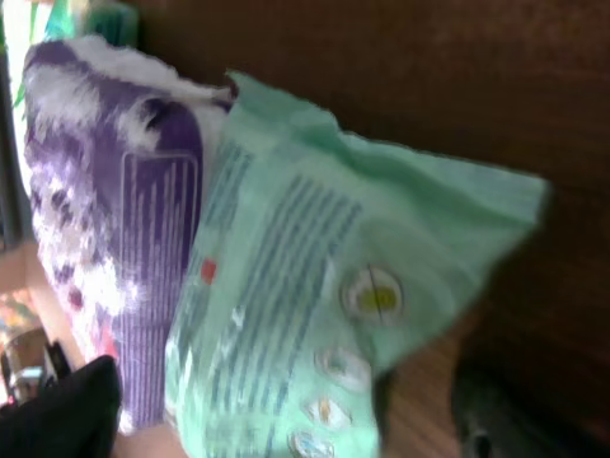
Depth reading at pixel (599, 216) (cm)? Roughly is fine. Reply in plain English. Close to 8 centimetres.
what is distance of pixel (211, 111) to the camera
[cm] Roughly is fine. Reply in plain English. It's 11 centimetres away.
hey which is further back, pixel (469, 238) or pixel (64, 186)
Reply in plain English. Pixel (64, 186) is further away.
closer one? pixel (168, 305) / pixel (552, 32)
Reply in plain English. Pixel (552, 32), I think.
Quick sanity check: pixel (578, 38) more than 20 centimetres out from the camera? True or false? False.
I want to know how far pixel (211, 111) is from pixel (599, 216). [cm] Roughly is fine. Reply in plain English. 9 centimetres or so.
